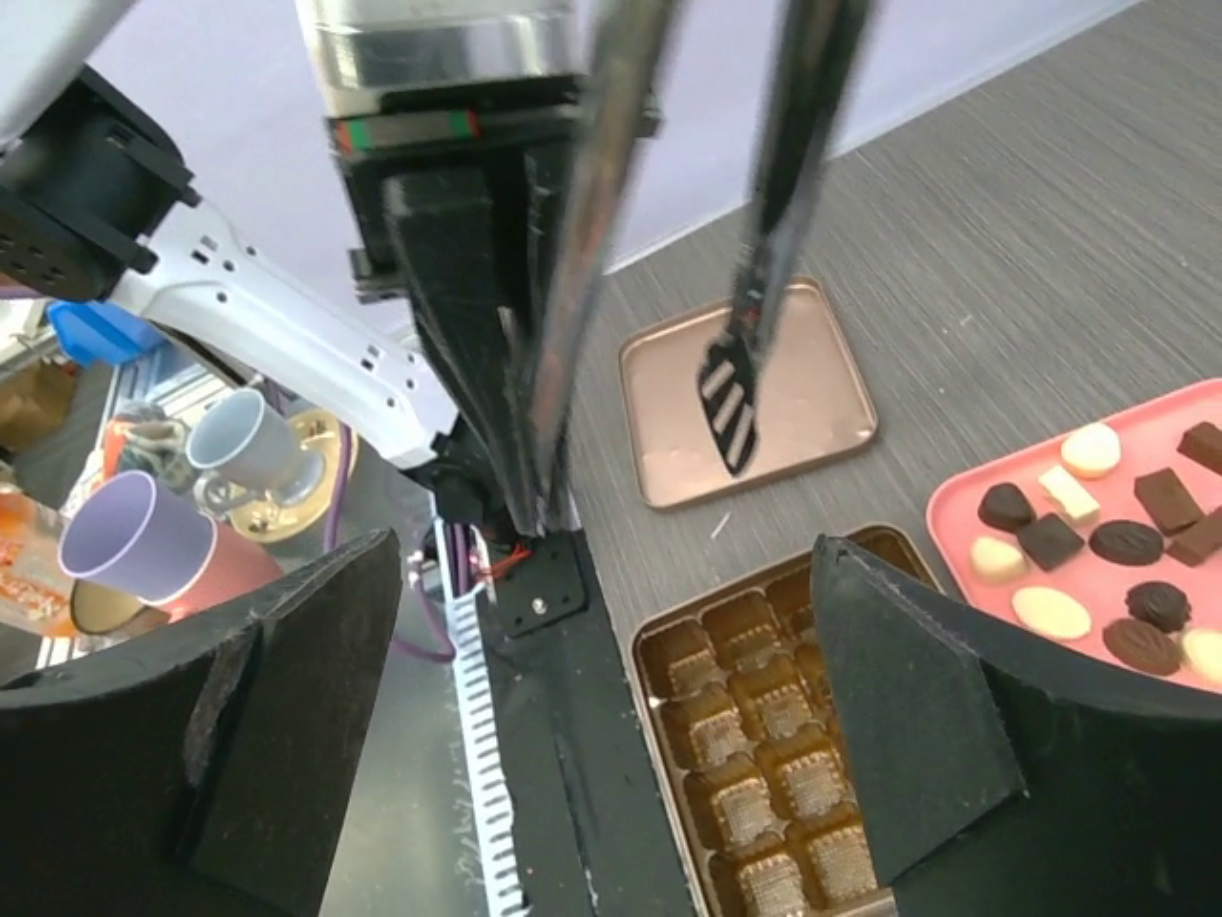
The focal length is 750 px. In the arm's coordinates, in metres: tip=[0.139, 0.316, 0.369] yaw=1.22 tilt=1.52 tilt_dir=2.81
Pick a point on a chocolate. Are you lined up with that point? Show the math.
Chocolate: pixel (1159, 491)
Spot straight below the gripper: (832, 840)
Error right in the picture ≈ 0.219 m
Error up in the picture ≈ 0.167 m
Picture right, in the arm's axes = (cos(yaw), sin(yaw)) = (cos(1.22), sin(1.22)) = (0.344, 0.939)
Picture up, in the arm's axes = (-sin(yaw), cos(yaw)) = (-0.939, 0.344)
Move = error right · picture right + error up · picture up = 0.219 · (0.344, 0.939) + 0.167 · (-0.939, 0.344) = (-0.081, 0.263) m
Target = tip + move = (0.139, 0.316) + (-0.081, 0.263) = (0.058, 0.579) m
Distance to move = √((-0.081)² + 0.263²) = 0.275 m
Lined up (within 0.02 m)? 0.275 ≥ 0.02, so no
